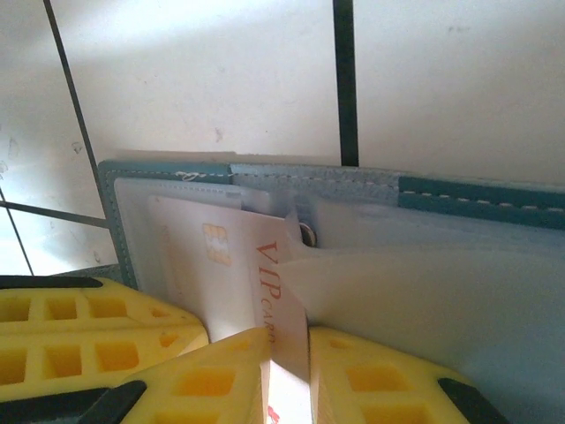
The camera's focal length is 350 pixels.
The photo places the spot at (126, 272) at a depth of 128 mm.
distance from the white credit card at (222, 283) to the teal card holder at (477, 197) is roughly 67 mm
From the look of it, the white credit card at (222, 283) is 99 mm from the camera.
